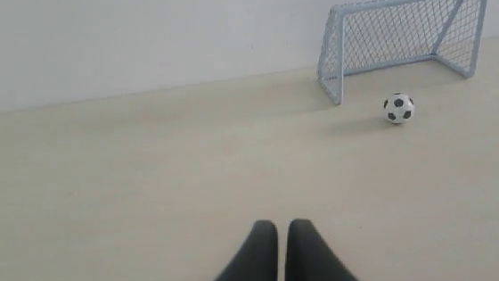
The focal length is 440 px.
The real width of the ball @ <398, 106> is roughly 0.035 m.
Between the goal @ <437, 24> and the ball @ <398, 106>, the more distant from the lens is the goal.
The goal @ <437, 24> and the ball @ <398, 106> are 0.217 m apart.
